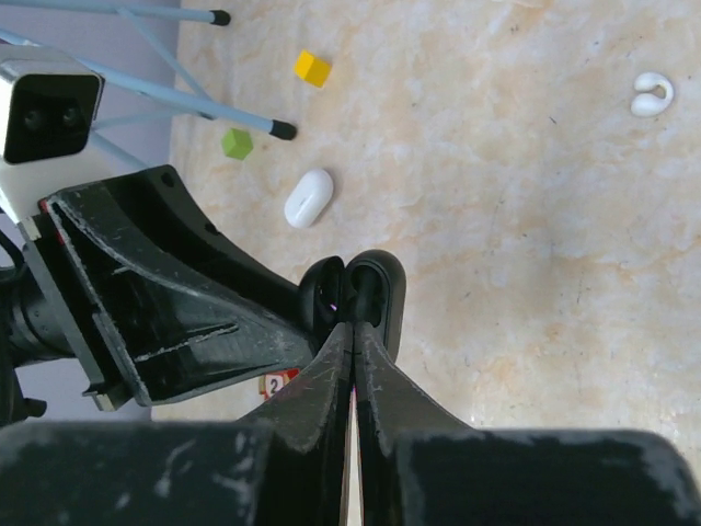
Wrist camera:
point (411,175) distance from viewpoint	41.9cm
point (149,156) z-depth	75.2cm
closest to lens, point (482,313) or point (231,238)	Point (482,313)
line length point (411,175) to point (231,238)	27.7cm
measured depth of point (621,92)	30.7cm
